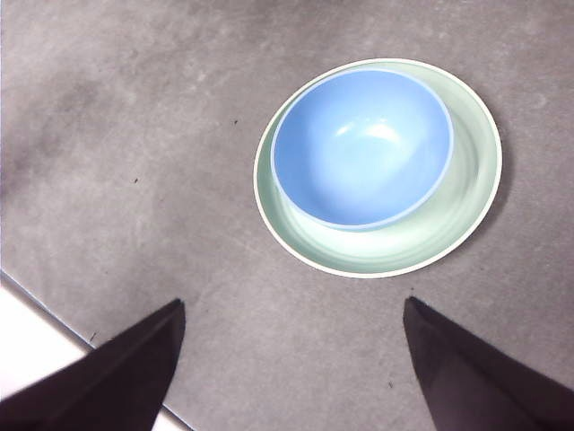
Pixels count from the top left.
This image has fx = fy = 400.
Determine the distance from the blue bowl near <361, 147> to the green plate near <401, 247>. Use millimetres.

105

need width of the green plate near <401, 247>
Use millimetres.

202

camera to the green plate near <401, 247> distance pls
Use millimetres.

323

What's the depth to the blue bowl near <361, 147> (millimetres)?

375

